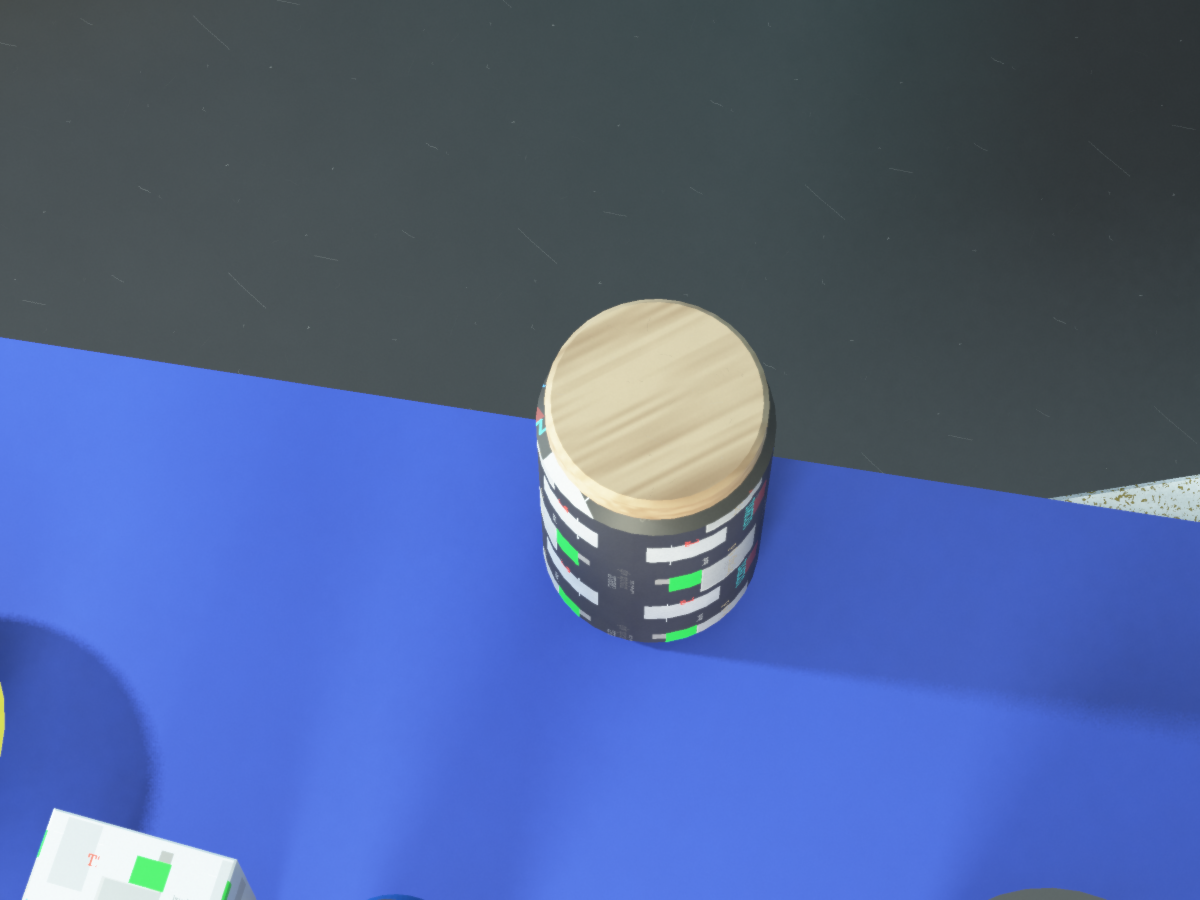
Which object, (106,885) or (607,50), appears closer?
(106,885)

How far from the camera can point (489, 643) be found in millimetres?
1149

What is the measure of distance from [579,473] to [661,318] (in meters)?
0.061

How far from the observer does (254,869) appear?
111.9 centimetres

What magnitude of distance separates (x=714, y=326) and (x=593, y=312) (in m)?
0.964

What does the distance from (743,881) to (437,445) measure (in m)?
0.203

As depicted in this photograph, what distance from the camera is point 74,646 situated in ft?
3.769

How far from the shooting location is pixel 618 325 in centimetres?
103.4

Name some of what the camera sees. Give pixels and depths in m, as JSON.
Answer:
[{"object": "jar", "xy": [654, 469], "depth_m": 1.016}]

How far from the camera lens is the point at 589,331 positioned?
103.4 cm

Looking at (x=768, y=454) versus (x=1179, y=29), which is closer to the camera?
(x=768, y=454)

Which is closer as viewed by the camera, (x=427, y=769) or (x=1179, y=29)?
(x=427, y=769)

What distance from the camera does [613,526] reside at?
1.030 m

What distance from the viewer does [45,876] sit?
100.5 centimetres

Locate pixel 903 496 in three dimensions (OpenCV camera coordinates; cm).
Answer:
(11.5, 1.8, 116.9)

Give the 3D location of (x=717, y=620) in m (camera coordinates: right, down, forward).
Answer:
(0.043, 0.063, 1.144)

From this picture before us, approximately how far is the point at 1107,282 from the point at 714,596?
3.116 ft

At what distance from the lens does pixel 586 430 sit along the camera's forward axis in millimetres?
1021
